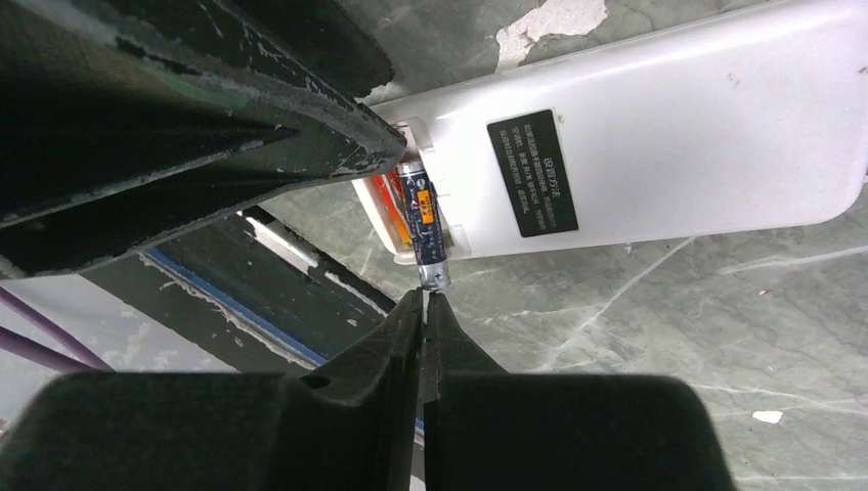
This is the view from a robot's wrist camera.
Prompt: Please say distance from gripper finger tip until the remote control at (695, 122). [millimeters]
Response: 93 mm.

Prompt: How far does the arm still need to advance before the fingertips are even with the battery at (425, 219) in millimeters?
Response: 10 mm.

